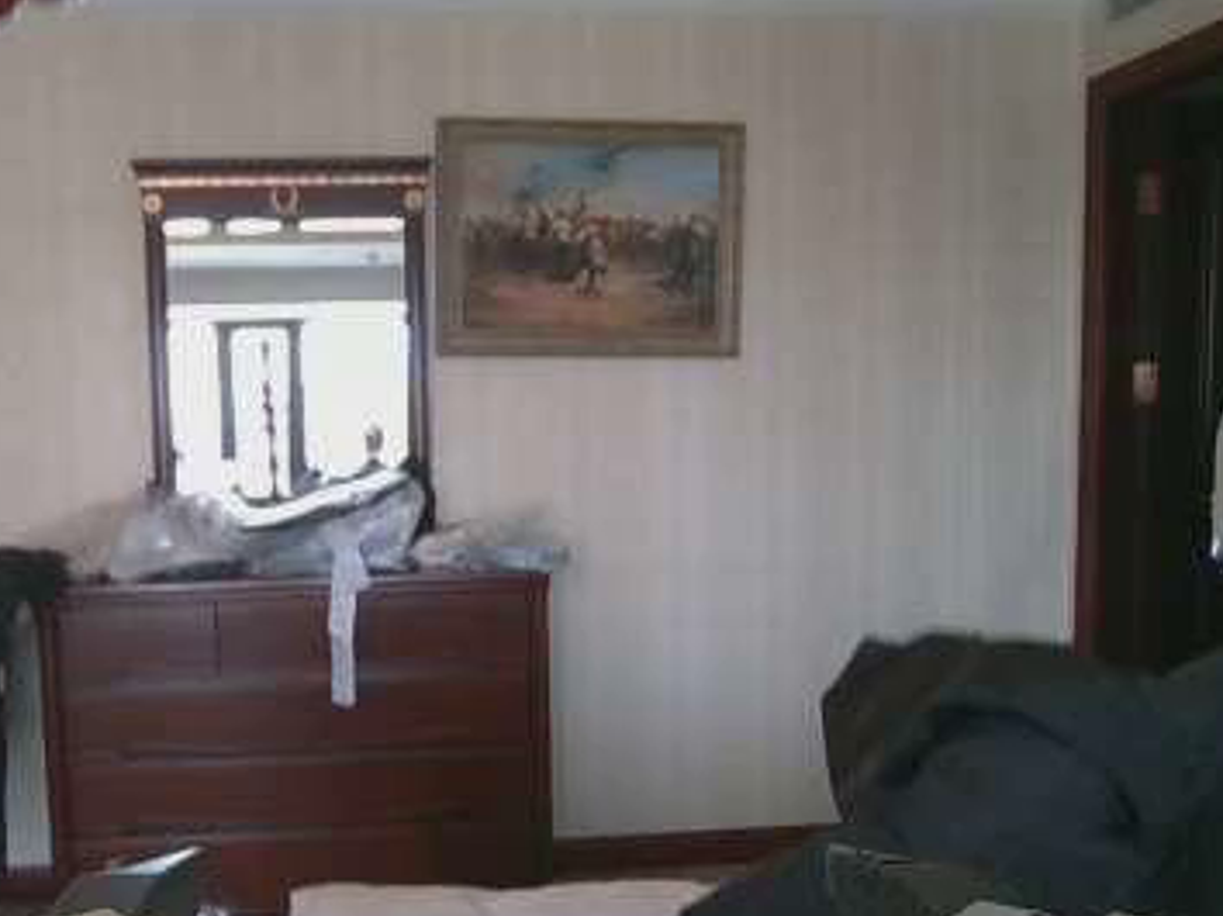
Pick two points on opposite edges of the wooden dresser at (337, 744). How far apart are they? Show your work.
Real span ≈ 115.8 cm
Edge pixels: (45, 754), (546, 738)
Span in the image = sqrt((546 - 45)^2 + (754 - 738)^2) = 501 px
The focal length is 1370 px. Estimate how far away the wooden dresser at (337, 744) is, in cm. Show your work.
Distance from the camera = focal length * real span / span in the image = 1370 * 115.8 / 501 = 316.7 cm
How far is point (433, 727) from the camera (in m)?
3.189
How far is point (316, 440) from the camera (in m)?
3.523
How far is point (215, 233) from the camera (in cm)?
345.4
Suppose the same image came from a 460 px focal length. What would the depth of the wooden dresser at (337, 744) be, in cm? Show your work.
Distance from the camera = focal length * real span / span in the image = 460 * 115.8 / 501 = 106.3 cm
